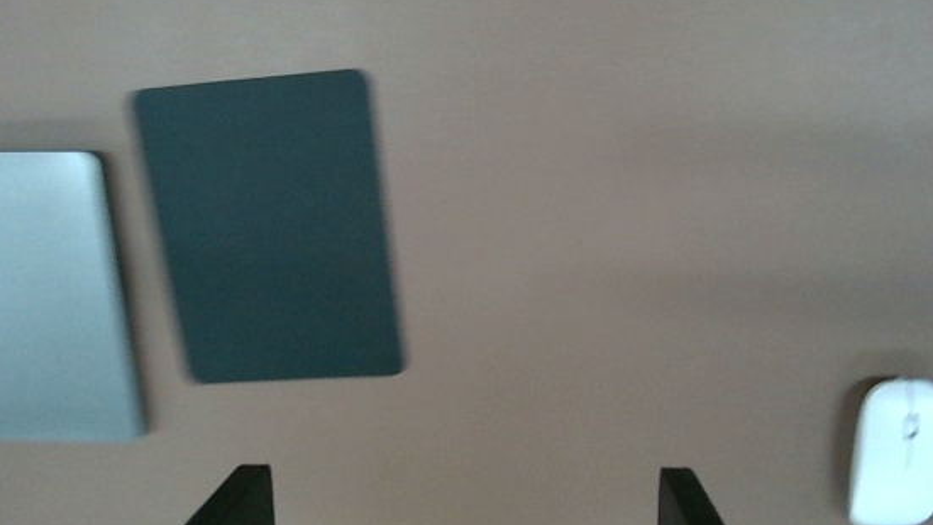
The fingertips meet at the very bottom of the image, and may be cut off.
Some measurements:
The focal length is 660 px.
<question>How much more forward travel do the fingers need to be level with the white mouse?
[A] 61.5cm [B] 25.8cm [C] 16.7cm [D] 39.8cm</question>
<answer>[B] 25.8cm</answer>
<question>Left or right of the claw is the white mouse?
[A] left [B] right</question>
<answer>[B] right</answer>
